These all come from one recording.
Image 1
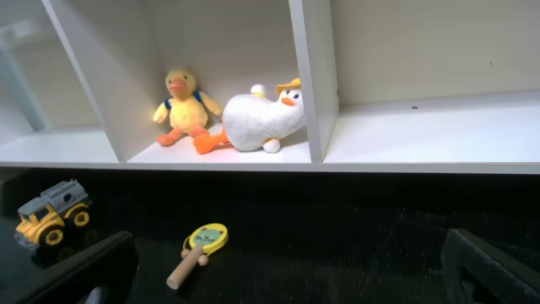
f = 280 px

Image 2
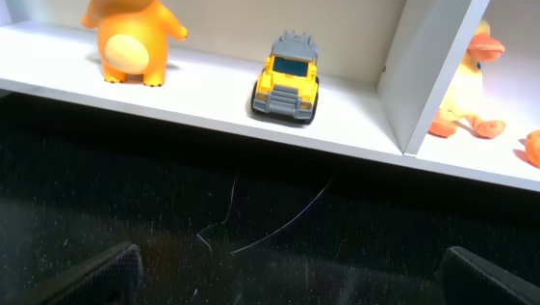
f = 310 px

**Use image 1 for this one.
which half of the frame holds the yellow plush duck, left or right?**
left

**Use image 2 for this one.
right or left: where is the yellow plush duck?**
right

